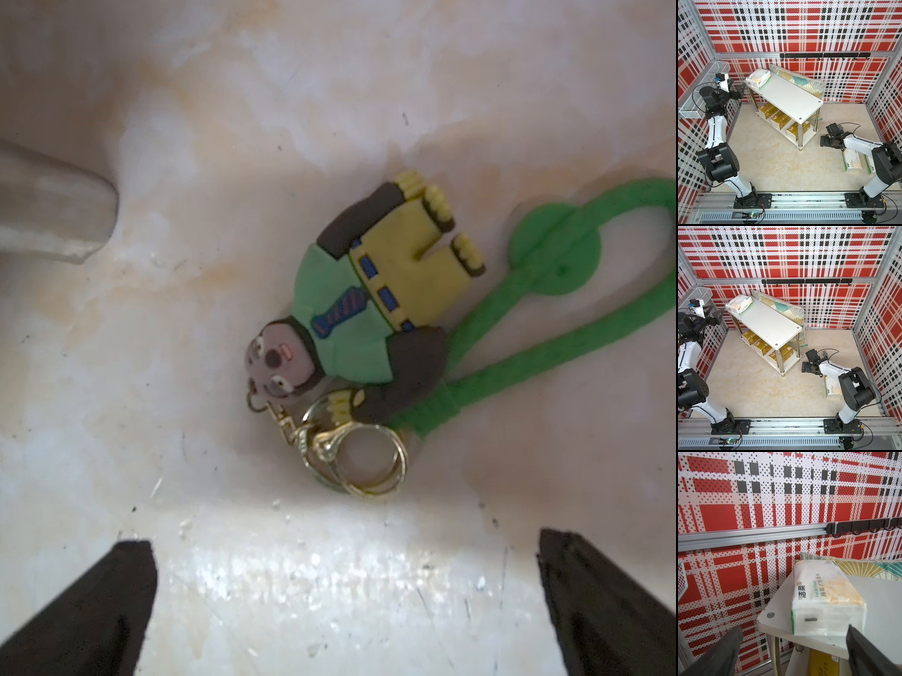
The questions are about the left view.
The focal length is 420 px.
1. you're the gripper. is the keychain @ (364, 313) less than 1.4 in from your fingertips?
no
